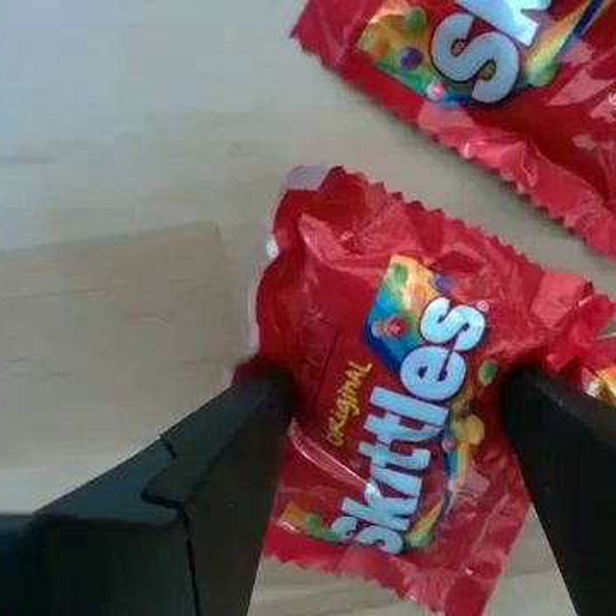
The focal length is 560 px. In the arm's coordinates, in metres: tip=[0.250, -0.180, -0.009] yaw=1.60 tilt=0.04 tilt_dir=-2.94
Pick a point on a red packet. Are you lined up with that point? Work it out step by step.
Red packet: pixel (387, 420)
Going straight down, the gripper lands at: (412, 399)
Gap right in the picture ≈ -0.005 m
Gap up in the picture ≈ 0.001 m
Picture right, in the arm's axes = (cos(yaw), sin(yaw)) = (cos(1.60), sin(1.60)) = (-0.029, 1.000)
Picture up, in the arm's axes = (-sin(yaw), cos(yaw)) = (-1.000, -0.029)
Move = gap right × picture right + gap up × picture up = -0.005 × (-0.029, 1.000) + 0.001 × (-1.000, -0.029) = (-0.001, -0.005) m
Goal = tip + move = (0.250, -0.180) + (-0.001, -0.005) = (0.249, -0.185) m
Distance to move = √((-0.001)² + (-0.005)²) = 0.005 m
Lined up (within 0.02 m)? 0.005 < 0.02, so yes
